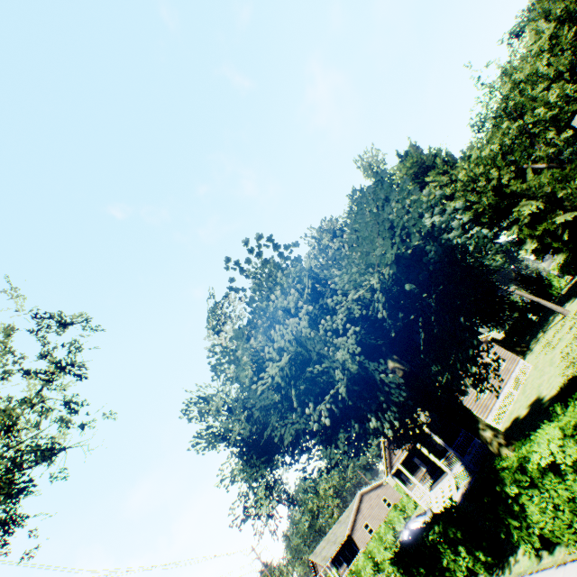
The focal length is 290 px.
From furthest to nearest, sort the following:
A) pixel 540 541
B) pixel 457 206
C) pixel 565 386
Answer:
pixel 565 386
pixel 540 541
pixel 457 206

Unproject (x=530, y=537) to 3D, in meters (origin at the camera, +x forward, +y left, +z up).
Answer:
(8.34, -7.00, -7.21)

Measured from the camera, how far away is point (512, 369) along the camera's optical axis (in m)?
29.5

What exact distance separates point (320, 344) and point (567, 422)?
5.73m

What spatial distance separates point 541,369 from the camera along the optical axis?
25047 millimetres

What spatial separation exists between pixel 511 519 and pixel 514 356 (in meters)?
28.3

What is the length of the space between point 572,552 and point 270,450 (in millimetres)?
8898

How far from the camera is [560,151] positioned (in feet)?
134

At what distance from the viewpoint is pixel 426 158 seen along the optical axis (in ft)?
122

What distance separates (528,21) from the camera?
194 feet

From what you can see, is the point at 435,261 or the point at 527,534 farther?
the point at 527,534

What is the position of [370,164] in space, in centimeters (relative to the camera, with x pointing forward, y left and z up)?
(5156, -1474, 2216)

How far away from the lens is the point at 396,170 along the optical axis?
1602 inches

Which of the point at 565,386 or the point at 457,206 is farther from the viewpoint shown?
the point at 565,386

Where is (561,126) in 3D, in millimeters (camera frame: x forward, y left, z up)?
(27266, -25775, 15294)

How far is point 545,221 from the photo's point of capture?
2877cm

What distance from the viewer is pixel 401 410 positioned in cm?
781

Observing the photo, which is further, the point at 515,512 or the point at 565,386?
the point at 565,386

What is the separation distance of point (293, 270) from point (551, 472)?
8.75m

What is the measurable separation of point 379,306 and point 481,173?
34.2 m

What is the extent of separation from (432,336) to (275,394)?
5564mm

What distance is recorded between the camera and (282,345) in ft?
26.3

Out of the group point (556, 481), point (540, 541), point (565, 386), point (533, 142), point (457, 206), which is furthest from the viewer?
point (533, 142)
